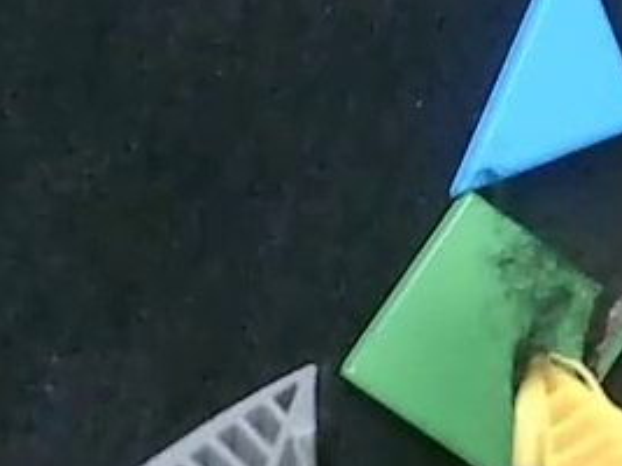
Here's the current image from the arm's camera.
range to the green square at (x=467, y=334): 16.0 centimeters
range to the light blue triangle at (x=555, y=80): 16.3 centimeters
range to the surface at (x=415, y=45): 17.0 centimeters
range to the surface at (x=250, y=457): 11.9 centimeters
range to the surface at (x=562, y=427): 12.2 centimeters
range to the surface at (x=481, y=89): 17.0 centimeters
